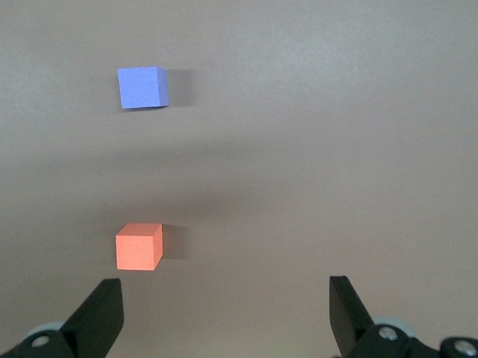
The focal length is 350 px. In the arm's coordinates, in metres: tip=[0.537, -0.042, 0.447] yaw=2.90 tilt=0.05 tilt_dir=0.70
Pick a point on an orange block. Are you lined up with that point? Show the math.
Orange block: at (139, 240)
Spot straight below the gripper: (247, 150)
Error right in the picture ≈ -0.177 m
Error up in the picture ≈ -0.139 m
Picture right, in the arm's axes = (cos(yaw), sin(yaw)) = (cos(2.90), sin(2.90)) = (-0.971, 0.239)
Picture up, in the arm's axes = (-sin(yaw), cos(yaw)) = (-0.239, -0.971)
Move = error right · picture right + error up · picture up = -0.177 · (-0.971, 0.239) + (-0.139) · (-0.239, -0.971) = (0.205, 0.093) m
Target = tip + move = (0.537, -0.042) + (0.205, 0.093) = (0.742, 0.051) m
Length of the move = √(0.205² + 0.093²) = 0.225 m
Lined up (within 0.02 m)? 0.225 ≥ 0.02, so no
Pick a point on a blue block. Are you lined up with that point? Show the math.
Blue block: at (143, 84)
Spot straight below the gripper: (247, 150)
Error right in the picture ≈ -0.156 m
Error up in the picture ≈ 0.109 m
Picture right, in the arm's axes = (cos(yaw), sin(yaw)) = (cos(2.90), sin(2.90)) = (-0.971, 0.239)
Picture up, in the arm's axes = (-sin(yaw), cos(yaw)) = (-0.239, -0.971)
Move = error right · picture right + error up · picture up = -0.156 · (-0.971, 0.239) + 0.109 · (-0.239, -0.971) = (0.125, -0.143) m
Target = tip + move = (0.537, -0.042) + (0.125, -0.143) = (0.662, -0.185) m
Length of the move = √(0.125² + (-0.143)²) = 0.190 m
Lined up (within 0.02 m)? 0.190 ≥ 0.02, so no
